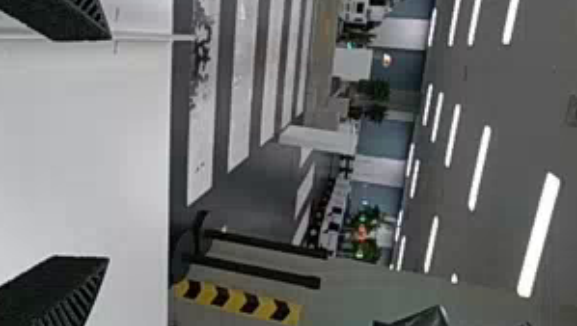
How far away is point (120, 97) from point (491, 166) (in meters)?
6.021

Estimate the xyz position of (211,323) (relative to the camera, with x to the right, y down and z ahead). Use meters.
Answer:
(-0.457, 0.938, 2.452)

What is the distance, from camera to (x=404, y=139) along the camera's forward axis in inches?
550.63

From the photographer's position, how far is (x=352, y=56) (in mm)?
8538

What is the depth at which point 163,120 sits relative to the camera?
612mm

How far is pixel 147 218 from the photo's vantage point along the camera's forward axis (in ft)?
2.012

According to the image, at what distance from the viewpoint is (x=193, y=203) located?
107.42 inches

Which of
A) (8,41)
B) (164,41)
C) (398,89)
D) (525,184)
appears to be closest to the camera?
(8,41)

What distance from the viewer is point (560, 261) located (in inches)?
138.72

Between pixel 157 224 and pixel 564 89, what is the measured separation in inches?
168.96

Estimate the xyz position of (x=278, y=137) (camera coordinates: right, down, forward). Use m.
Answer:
(-0.129, -0.307, 5.067)

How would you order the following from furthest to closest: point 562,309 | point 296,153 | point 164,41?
point 296,153
point 562,309
point 164,41

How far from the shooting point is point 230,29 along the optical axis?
289.7 centimetres

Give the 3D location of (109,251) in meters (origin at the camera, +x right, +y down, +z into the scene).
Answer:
(-0.232, 0.115, 0.528)

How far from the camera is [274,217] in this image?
18.163ft

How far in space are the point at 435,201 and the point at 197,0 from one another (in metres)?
7.876

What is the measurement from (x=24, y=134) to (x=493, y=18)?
7522 mm

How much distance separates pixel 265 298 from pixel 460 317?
3.929 feet

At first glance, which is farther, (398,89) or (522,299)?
(398,89)

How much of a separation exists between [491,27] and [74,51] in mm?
7395

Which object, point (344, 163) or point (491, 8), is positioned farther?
point (344, 163)

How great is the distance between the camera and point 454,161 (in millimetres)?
8011

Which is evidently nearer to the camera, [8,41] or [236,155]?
[8,41]
